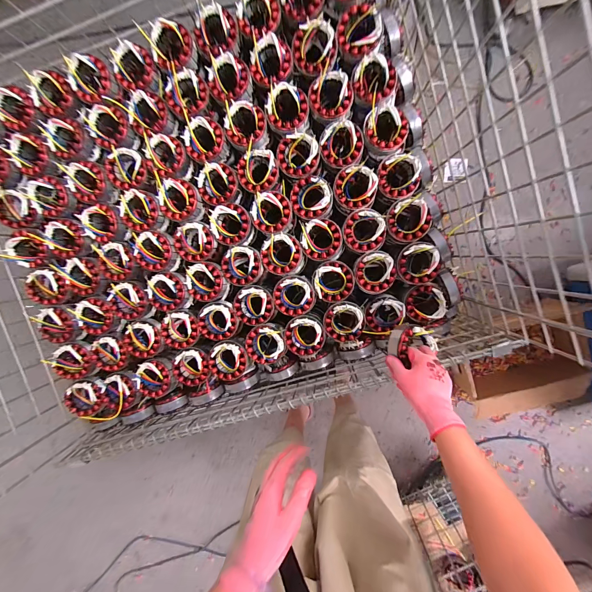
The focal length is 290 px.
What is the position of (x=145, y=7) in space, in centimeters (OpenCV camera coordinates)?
(-27.1, -51.9, 51.8)

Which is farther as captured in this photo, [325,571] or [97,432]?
[97,432]

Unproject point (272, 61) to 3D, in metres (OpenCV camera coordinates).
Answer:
(-0.048, -0.480, 0.590)

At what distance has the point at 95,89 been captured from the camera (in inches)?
22.80

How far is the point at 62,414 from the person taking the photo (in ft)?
2.141

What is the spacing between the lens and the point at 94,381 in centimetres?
65.8

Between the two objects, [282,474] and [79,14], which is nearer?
[282,474]

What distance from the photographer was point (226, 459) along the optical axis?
1.118 metres

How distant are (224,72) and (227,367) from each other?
0.622m

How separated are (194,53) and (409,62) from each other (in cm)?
43.3

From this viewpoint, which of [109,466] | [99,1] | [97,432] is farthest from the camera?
[109,466]

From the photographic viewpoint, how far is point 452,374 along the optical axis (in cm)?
102.1

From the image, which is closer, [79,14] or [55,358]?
[79,14]

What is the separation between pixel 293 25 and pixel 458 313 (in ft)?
2.376

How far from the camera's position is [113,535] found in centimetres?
118.9

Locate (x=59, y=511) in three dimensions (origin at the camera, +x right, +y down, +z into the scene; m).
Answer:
(-0.985, 0.898, 1.199)

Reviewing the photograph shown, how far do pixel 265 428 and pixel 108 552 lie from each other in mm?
866

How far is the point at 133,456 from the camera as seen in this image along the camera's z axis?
109.7cm

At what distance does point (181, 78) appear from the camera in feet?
1.873

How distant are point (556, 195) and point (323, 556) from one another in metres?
1.151

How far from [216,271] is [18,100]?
1.737ft

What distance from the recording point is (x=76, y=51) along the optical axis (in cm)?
55.2

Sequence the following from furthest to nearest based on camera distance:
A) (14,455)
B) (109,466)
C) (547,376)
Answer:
(109,466) → (547,376) → (14,455)
